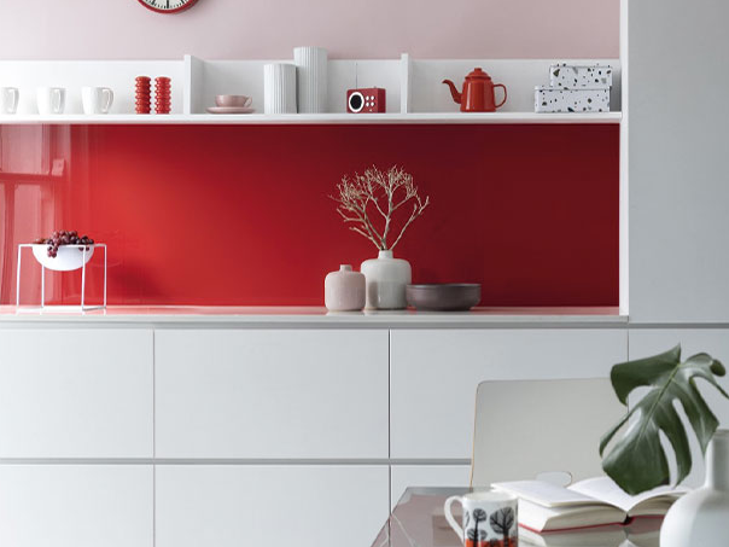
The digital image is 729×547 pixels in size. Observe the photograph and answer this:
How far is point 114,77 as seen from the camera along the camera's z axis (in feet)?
11.7

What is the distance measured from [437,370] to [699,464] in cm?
92

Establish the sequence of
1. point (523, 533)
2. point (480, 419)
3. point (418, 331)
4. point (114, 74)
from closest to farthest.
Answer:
point (523, 533) < point (480, 419) < point (418, 331) < point (114, 74)

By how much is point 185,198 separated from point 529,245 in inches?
55.2

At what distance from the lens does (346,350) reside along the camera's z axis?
3035mm

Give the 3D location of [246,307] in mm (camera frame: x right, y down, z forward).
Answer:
(-472, 135, 3568)

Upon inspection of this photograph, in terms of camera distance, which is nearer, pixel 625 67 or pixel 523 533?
pixel 523 533

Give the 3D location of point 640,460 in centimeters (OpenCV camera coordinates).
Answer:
(33, 22, 107)

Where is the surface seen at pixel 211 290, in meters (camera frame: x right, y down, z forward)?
(-0.62, 0.07, 3.63)

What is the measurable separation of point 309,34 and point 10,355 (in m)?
1.69

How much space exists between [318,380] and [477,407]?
983 mm

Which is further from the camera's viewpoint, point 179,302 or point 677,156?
point 179,302

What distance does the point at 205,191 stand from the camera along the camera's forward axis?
11.9 ft

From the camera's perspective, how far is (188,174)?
143 inches

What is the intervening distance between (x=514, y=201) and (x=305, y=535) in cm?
152

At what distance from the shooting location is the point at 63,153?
3637mm

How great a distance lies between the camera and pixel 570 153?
3546mm

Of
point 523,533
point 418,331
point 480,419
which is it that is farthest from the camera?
point 418,331

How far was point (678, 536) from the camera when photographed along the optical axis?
1159 millimetres

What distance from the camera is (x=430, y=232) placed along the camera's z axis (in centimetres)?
358

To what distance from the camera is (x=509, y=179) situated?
140 inches

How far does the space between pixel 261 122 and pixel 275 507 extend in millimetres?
1433

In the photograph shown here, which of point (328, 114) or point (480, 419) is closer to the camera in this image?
point (480, 419)
